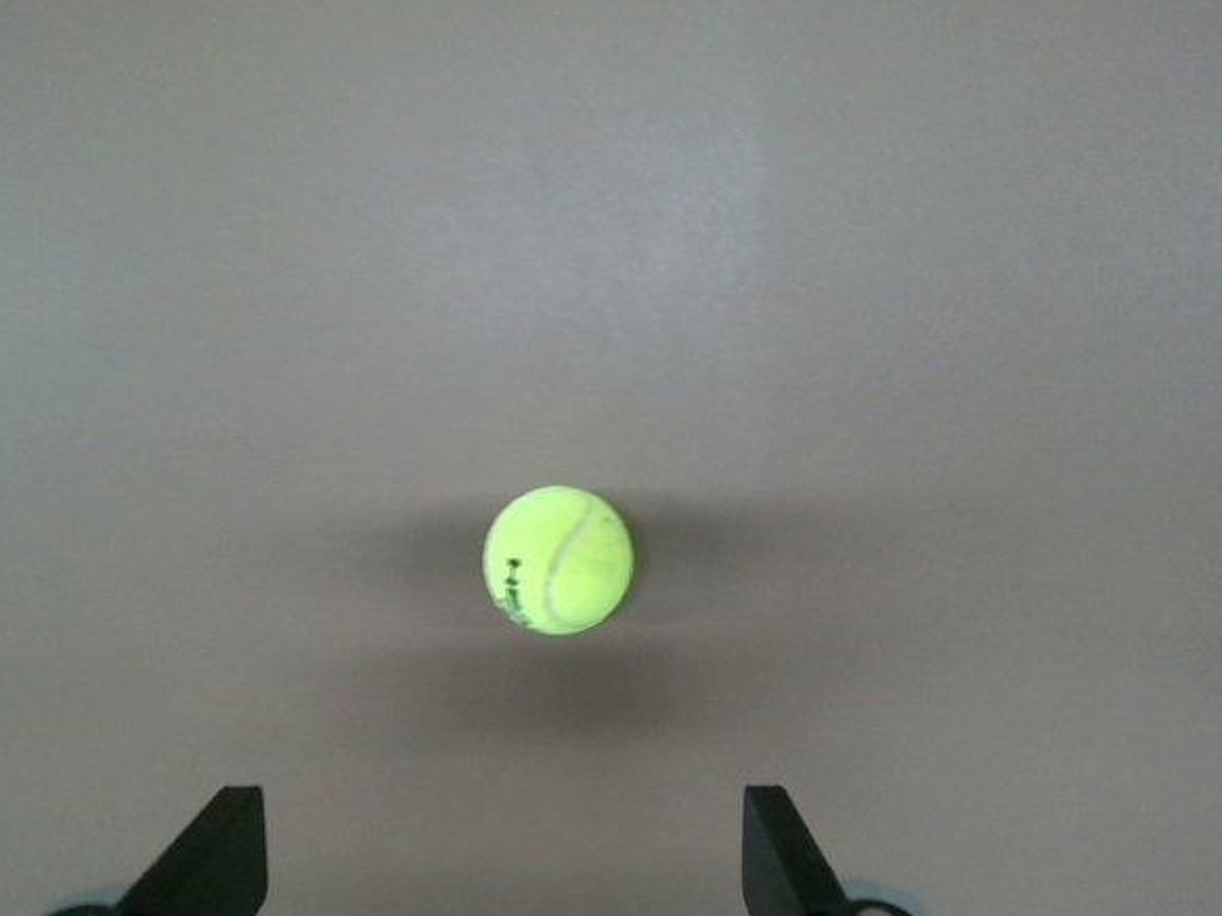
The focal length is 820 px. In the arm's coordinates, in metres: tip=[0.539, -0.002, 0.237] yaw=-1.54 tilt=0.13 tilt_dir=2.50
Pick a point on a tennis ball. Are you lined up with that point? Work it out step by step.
Tennis ball: pixel (558, 558)
Spot straight below the gripper: (568, 560)
Gap right in the picture ~ -0.004 m
Gap up in the picture ~ 0.001 m
Picture right, in the arm's axes = (cos(yaw), sin(yaw)) = (cos(-1.54), sin(-1.54)) = (0.031, -1.000)
Picture up, in the arm's axes = (-sin(yaw), cos(yaw)) = (1.000, 0.031)
Move = gap right * picture right + gap up * picture up = -0.004 * (0.031, -1.000) + 0.001 * (1.000, 0.031) = (0.001, 0.004) m
Target = tip + move = (0.539, -0.002) + (0.001, 0.004) = (0.540, 0.002) m
Distance to move = sqrt(0.001**2 + 0.004**2) = 0.004 m
Lined up (within 0.02 m)? 0.004 < 0.02, so yes
